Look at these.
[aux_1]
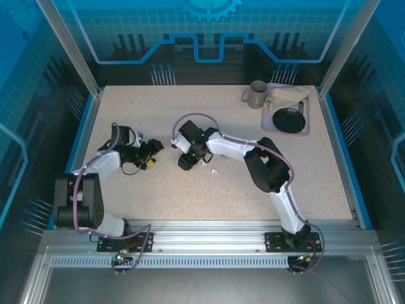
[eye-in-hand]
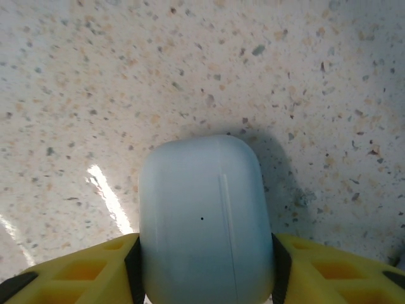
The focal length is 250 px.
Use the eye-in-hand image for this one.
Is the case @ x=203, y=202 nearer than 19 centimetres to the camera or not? Yes.
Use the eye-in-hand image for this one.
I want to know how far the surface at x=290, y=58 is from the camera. 10.1 centimetres.
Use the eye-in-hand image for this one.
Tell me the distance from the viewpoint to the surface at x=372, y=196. 9.8 centimetres.
